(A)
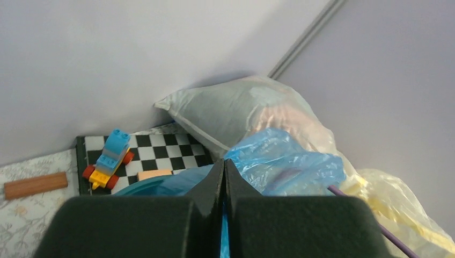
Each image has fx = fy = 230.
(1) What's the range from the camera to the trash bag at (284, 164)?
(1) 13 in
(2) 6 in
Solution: (2) 6 in
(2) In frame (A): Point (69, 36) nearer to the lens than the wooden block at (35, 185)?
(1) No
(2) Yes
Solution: (2) Yes
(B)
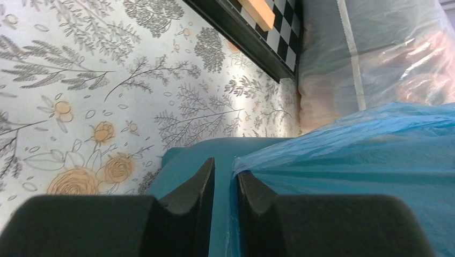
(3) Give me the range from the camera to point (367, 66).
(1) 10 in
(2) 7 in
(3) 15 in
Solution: (3) 15 in
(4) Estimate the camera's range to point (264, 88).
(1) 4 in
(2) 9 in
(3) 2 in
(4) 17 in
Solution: (4) 17 in
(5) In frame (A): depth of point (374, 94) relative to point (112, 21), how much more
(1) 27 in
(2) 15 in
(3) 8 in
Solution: (2) 15 in
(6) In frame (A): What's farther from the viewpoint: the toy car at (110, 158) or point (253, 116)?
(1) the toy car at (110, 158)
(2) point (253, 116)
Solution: (2) point (253, 116)
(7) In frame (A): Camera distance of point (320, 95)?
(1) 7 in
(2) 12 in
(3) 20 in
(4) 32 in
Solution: (4) 32 in
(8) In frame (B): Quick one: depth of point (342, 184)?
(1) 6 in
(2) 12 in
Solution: (1) 6 in
